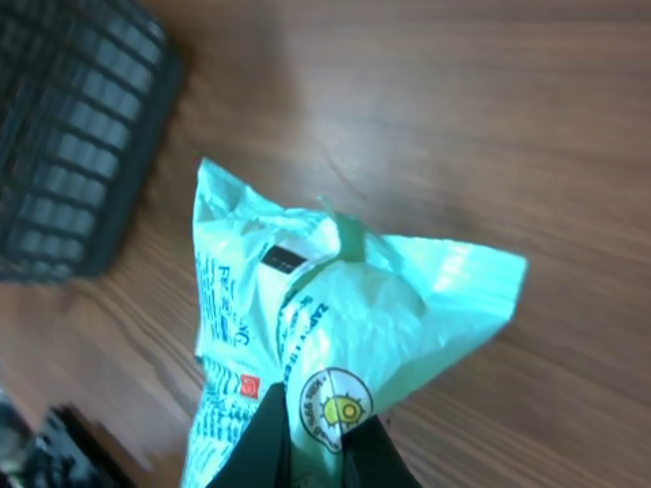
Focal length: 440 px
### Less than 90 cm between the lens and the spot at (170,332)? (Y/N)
Y

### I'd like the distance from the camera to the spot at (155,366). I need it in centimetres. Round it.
46 cm

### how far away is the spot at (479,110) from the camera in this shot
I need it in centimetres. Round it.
34 cm

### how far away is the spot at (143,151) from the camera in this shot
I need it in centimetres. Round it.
53 cm

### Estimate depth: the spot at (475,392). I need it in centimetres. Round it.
29 cm

